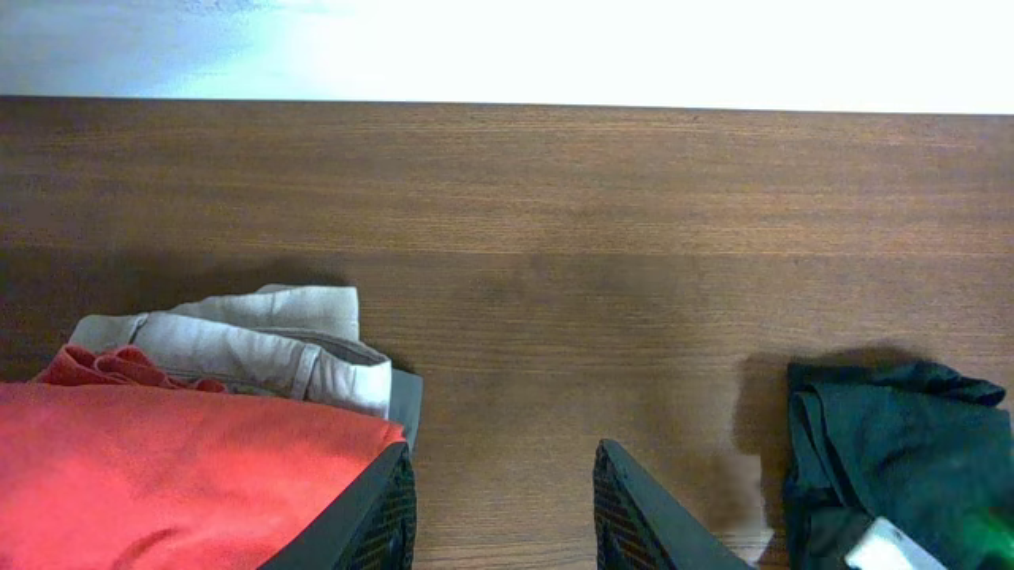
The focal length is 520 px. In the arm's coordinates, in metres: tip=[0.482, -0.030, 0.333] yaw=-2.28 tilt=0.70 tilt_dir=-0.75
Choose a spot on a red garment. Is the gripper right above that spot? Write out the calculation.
Red garment: pixel (121, 366)
Where the gripper would land: (492, 425)
Offset right in the picture ≈ -0.232 m
Offset up in the picture ≈ 0.035 m
Picture right, in the arm's axes = (cos(yaw), sin(yaw)) = (cos(-2.28), sin(-2.28)) = (-0.651, -0.759)
Picture up, in the arm's axes = (-sin(yaw), cos(yaw)) = (0.759, -0.651)
Move = offset right × picture right + offset up × picture up = -0.232 × (-0.651, -0.759) + 0.035 × (0.759, -0.651) = (0.178, 0.153) m
Target = tip + move = (0.482, -0.030) + (0.178, 0.153) = (0.660, 0.123) m
Length of the move = √(0.178² + 0.153²) = 0.235 m
Lined up (within 0.02 m)? 0.235 ≥ 0.02, so no
